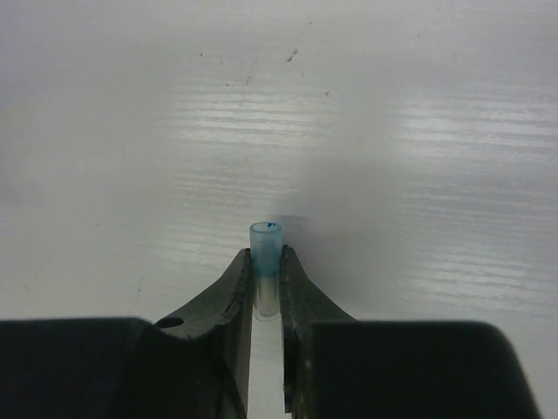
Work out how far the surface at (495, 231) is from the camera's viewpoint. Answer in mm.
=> Its depth is about 132 mm.
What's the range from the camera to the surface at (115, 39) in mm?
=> 144 mm, roughly.
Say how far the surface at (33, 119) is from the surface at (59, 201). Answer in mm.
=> Estimated: 41 mm.
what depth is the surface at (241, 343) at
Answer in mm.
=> I'd say 102 mm.
